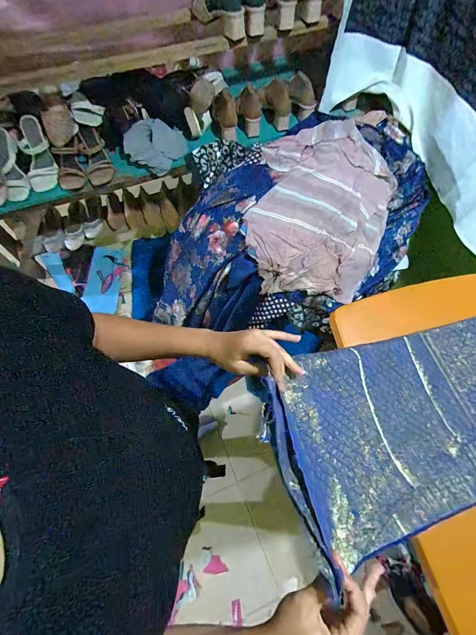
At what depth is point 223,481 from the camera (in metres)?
1.22

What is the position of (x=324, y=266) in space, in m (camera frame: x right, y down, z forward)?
(0.240, -0.142, 0.804)

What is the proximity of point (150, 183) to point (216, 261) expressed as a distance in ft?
2.65

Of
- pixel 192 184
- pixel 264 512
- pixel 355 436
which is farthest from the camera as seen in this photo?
pixel 192 184

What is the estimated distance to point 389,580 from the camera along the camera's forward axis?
109.6 cm

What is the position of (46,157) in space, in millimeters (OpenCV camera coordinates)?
(-617, -514, 932)

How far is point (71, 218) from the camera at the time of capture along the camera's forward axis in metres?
1.42

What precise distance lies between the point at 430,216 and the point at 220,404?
114.7 cm

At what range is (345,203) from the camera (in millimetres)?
816

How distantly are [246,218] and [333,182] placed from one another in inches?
10.45

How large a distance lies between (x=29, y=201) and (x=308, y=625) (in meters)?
1.25

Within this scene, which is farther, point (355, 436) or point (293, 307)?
point (293, 307)

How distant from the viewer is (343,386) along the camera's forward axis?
470 millimetres

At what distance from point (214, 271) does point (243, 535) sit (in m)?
1.02

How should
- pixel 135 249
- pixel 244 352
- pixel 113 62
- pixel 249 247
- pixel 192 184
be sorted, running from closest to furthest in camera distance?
pixel 244 352 → pixel 249 247 → pixel 113 62 → pixel 192 184 → pixel 135 249

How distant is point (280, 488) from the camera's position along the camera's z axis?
3.832ft

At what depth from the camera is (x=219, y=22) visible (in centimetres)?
86.8

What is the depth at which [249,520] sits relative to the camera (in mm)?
1147

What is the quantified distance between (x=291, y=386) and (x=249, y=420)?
945 millimetres

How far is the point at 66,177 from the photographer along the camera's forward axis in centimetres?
95.1

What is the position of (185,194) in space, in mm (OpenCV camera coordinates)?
(-265, -624, 1472)

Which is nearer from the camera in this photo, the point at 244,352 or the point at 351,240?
the point at 244,352

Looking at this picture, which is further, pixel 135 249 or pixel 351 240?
pixel 135 249
